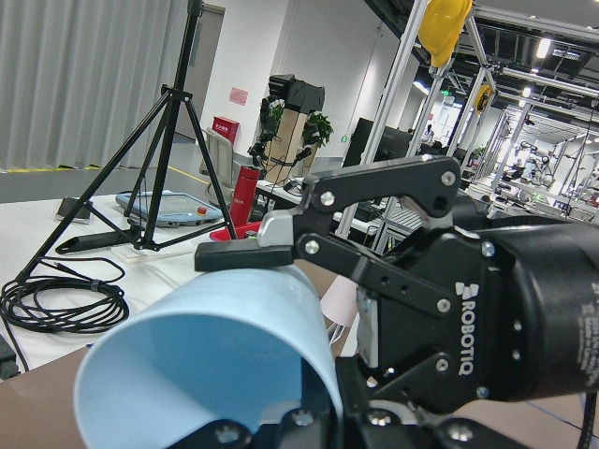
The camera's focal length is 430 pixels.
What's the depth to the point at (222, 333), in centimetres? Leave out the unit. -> 20.3
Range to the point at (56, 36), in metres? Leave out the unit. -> 3.353
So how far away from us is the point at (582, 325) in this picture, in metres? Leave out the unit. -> 0.161
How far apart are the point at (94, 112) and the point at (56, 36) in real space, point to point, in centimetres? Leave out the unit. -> 71.8
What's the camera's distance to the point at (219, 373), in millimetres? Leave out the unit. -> 193
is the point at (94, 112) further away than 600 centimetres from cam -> no
